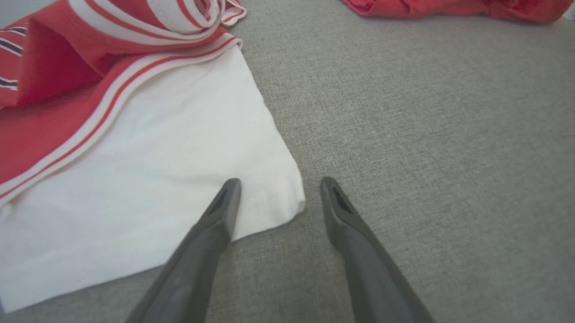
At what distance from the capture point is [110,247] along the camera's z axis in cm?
9.4

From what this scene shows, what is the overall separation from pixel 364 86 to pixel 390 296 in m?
0.11

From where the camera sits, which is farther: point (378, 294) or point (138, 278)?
point (138, 278)

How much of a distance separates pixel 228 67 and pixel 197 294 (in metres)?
0.13

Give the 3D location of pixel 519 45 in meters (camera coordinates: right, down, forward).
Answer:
(0.159, -0.091, 0.140)

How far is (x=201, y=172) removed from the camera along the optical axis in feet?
0.35

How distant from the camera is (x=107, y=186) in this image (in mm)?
106

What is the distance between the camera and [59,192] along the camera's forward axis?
0.11m

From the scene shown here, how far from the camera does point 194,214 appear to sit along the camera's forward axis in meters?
0.10

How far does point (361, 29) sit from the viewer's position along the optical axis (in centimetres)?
15.7

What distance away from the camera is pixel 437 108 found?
0.381 feet

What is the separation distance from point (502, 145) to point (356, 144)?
0.230 feet

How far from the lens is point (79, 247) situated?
0.09 metres

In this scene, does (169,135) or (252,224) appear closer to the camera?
(252,224)

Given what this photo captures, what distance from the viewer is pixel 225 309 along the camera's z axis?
81 mm

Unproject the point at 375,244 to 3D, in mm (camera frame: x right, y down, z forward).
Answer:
(29, 22, 73)

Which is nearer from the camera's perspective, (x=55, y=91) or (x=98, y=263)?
(x=98, y=263)

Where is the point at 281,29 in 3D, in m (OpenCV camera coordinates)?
(-0.005, -0.113, 0.166)

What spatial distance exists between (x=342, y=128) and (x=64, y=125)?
0.16 meters

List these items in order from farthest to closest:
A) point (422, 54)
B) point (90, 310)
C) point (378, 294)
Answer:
point (422, 54) > point (90, 310) > point (378, 294)

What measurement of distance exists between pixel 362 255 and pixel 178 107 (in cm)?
12.1

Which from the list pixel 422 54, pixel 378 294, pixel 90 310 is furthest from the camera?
pixel 422 54

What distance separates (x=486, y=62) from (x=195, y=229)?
0.19 meters
